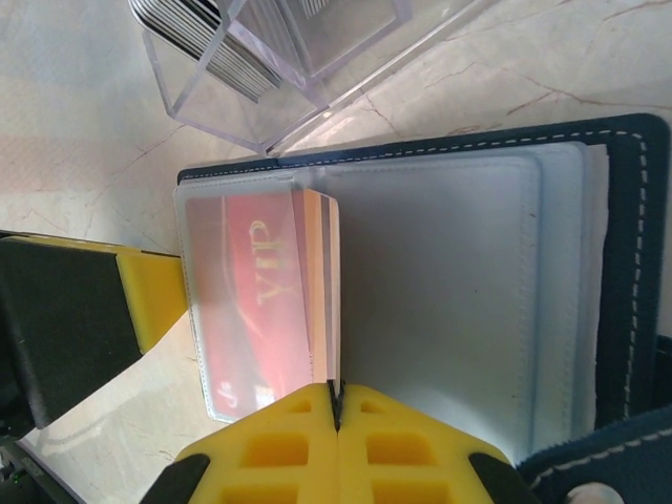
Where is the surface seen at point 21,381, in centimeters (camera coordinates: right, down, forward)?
(-9.3, 3.9, 12.3)

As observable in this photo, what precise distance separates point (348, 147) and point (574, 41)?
60 mm

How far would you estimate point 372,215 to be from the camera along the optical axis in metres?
0.11

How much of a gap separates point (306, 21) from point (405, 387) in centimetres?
11.0

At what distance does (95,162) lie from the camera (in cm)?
22.4

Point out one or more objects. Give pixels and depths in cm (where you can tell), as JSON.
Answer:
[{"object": "thin yellow-orange card", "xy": [328, 284]}, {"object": "red card", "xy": [252, 305], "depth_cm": 14.1}, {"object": "clear acrylic card stand", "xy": [263, 74]}]

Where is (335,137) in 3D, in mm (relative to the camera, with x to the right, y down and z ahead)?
(1, -35, 124)

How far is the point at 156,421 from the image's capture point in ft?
0.75

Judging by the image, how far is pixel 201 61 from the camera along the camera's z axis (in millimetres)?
82

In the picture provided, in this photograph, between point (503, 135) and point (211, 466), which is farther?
point (503, 135)

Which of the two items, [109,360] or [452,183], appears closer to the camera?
[452,183]

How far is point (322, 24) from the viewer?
4.74 inches

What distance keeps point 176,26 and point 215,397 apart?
13.1cm

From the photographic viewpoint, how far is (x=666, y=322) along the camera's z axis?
8.2 centimetres

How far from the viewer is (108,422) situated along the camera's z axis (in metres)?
0.27

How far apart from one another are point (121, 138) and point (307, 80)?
0.402ft

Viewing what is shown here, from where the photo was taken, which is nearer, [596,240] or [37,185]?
[596,240]

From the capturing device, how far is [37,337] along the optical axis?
123 millimetres
